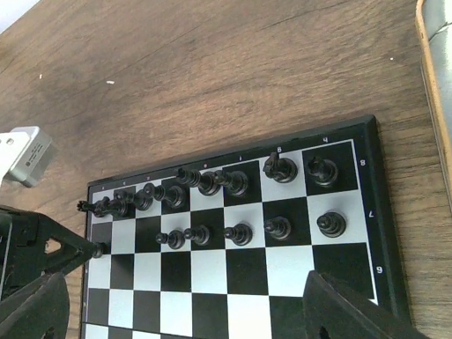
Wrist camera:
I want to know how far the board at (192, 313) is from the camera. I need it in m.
~0.260 meters
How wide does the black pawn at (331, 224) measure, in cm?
~1.5 centimeters
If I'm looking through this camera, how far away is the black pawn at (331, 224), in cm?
~20.7 centimeters
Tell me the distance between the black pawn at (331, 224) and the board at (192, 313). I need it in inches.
~4.9 inches
